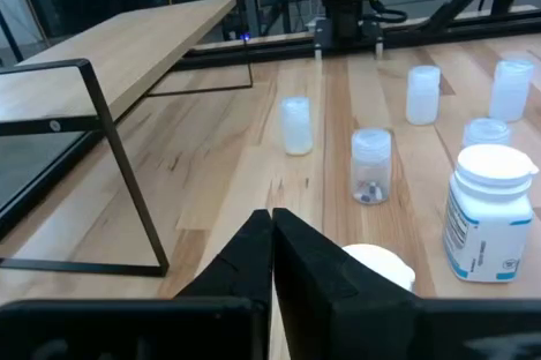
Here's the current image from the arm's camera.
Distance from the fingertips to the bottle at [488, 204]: 18.4 cm.
